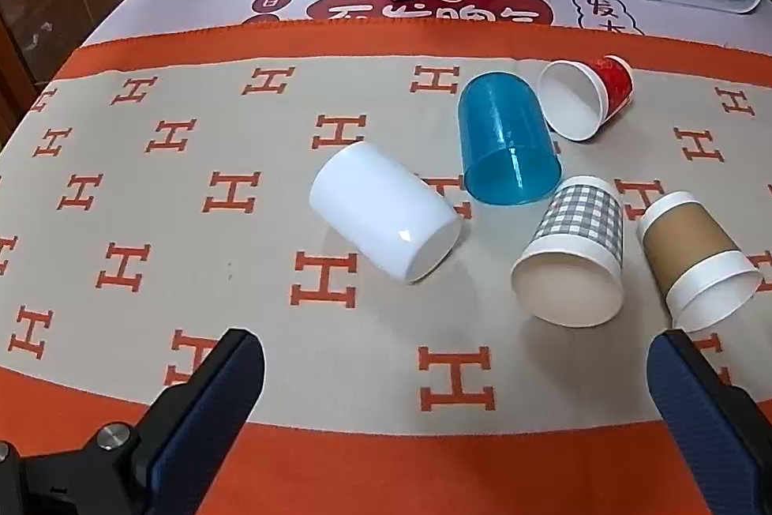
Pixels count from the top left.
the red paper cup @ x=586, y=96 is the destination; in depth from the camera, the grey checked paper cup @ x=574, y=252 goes farther
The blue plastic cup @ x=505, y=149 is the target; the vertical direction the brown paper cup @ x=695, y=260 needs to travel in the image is up.
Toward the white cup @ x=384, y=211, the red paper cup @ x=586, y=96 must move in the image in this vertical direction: down.
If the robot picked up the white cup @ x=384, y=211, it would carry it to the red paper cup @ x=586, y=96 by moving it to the right in the frame.
